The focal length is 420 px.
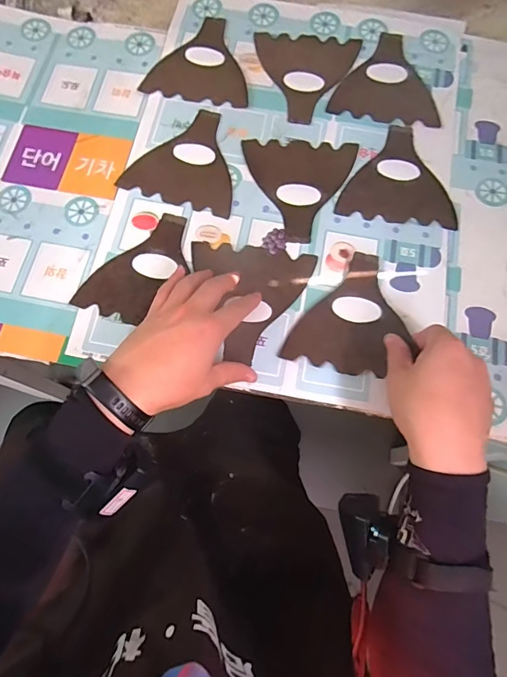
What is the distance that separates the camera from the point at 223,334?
376 millimetres

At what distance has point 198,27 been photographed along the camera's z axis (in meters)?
0.56

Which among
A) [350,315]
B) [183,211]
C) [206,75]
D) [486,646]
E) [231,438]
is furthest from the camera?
[231,438]

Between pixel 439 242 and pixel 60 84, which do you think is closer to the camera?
pixel 439 242

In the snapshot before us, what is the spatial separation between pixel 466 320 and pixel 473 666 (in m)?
0.30

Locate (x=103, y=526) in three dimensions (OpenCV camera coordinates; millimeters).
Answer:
(-179, 223, 505)

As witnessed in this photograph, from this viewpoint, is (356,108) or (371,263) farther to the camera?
(356,108)

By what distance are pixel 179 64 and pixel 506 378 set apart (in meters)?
0.53

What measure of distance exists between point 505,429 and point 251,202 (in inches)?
14.01

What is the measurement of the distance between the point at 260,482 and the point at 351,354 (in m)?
0.26

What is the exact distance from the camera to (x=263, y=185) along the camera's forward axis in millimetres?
494

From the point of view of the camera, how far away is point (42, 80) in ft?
1.79

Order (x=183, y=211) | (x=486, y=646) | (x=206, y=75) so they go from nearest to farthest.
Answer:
(x=486, y=646) → (x=183, y=211) → (x=206, y=75)

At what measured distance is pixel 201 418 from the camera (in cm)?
74.9

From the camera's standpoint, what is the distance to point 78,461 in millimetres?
316

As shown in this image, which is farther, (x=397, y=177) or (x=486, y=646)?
(x=397, y=177)

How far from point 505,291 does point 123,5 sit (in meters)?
0.60

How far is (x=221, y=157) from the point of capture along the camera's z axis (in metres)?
0.50

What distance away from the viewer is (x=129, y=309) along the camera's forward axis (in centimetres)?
45.2

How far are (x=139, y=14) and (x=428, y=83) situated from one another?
39.1 centimetres

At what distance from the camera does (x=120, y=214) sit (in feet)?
1.58

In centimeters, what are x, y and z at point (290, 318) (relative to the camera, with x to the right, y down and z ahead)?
(3.9, -2.1, 44.7)

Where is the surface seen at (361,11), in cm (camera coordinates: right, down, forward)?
(14.4, -43.5, 56.5)
